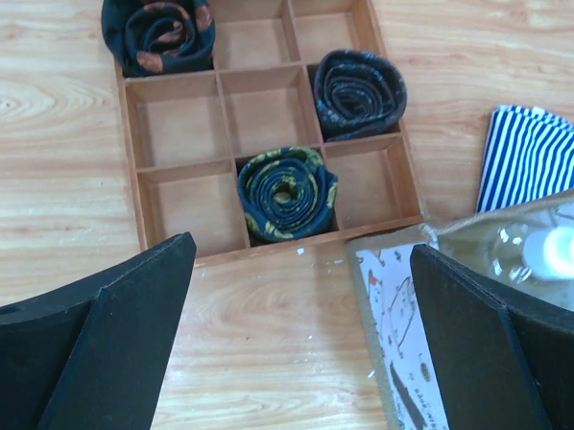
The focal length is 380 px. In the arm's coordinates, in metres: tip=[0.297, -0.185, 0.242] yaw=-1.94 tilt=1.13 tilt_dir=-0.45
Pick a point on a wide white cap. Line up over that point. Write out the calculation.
Wide white cap: at (559, 252)
Spot straight below the gripper: (263, 278)
Error right in the image ~ 0.160 m
Error up in the image ~ 0.010 m
Image right, in the arm's axes = (cos(yaw), sin(yaw)) = (cos(-1.94), sin(-1.94)) = (-0.361, -0.933)
Image up, in the arm's axes = (-sin(yaw), cos(yaw)) = (0.933, -0.361)
Move = error right * image right + error up * image up = 0.160 * (-0.361, -0.933) + 0.010 * (0.933, -0.361) = (-0.048, -0.153) m
Goal = tip + move = (0.297, -0.185) + (-0.048, -0.153) = (0.249, -0.338) m
Distance to move = sqrt((-0.048)**2 + (-0.153)**2) = 0.160 m
Lined up already (within 0.02 m)? 0.160 >= 0.02, so no
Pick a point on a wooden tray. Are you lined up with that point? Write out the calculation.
Wooden tray: at (194, 125)
Spot straight below the gripper: (263, 278)
Error right in the image ~ -0.080 m
Error up in the image ~ 0.150 m
Image right, in the arm's axes = (cos(yaw), sin(yaw)) = (cos(-1.94), sin(-1.94)) = (-0.361, -0.933)
Image up, in the arm's axes = (-sin(yaw), cos(yaw)) = (0.933, -0.361)
Move = error right * image right + error up * image up = -0.080 * (-0.361, -0.933) + 0.150 * (0.933, -0.361) = (0.169, 0.020) m
Goal = tip + move = (0.297, -0.185) + (0.169, 0.020) = (0.466, -0.165) m
Distance to move = sqrt(0.169**2 + 0.020**2) = 0.170 m
Lined up (within 0.02 m)? 0.170 >= 0.02, so no
